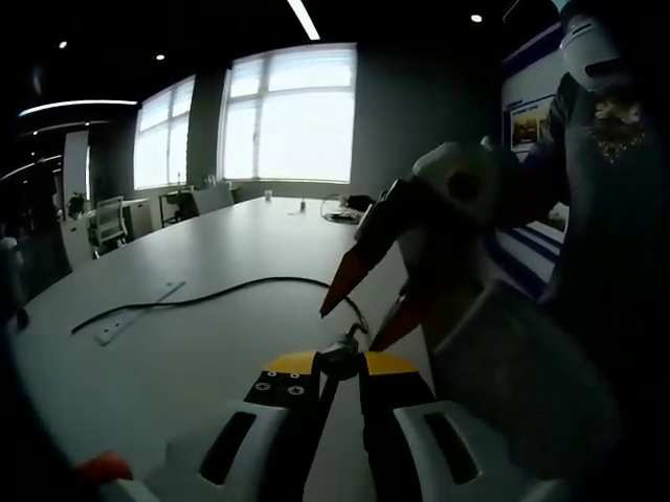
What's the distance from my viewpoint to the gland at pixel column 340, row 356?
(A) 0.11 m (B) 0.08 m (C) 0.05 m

(A) 0.11 m

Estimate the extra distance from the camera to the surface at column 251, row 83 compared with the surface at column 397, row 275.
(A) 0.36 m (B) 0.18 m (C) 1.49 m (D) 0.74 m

(C) 1.49 m

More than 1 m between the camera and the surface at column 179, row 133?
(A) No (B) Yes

(B) Yes

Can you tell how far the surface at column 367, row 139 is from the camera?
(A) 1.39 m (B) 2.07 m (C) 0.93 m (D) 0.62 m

(B) 2.07 m

